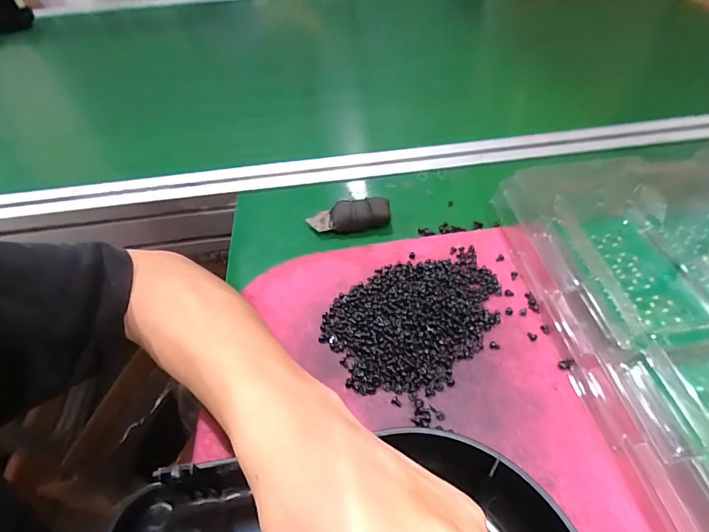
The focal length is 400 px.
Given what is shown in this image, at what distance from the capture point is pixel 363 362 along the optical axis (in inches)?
10.28

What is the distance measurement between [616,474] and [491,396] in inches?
2.84

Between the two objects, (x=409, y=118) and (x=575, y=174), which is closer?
(x=575, y=174)

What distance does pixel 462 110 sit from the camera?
1.11 m

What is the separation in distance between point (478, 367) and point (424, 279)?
72mm

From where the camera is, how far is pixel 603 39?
881 millimetres

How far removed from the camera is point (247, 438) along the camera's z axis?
0.17 m

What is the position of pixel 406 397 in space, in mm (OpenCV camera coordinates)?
(33, 82, 251)

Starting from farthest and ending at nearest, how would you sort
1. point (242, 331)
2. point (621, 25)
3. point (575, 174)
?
point (621, 25) → point (575, 174) → point (242, 331)

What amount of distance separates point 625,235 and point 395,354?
0.627 ft

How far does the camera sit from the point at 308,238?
0.36 metres

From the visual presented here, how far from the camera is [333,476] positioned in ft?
0.47

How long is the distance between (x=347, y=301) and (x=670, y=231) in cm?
24.3

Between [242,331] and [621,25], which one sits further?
[621,25]

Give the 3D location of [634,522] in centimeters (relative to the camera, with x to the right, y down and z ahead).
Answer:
(14.1, 12.9, 20.3)

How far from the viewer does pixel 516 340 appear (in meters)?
0.27

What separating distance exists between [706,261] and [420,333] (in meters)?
0.20

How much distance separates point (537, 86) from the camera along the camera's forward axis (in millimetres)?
1048

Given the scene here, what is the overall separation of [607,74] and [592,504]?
42.34 inches

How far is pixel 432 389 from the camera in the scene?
25.3cm

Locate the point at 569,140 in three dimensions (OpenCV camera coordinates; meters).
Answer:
(0.234, -0.137, 0.439)

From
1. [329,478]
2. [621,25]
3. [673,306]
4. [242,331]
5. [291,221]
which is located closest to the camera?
[329,478]

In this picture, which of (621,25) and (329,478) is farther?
(621,25)
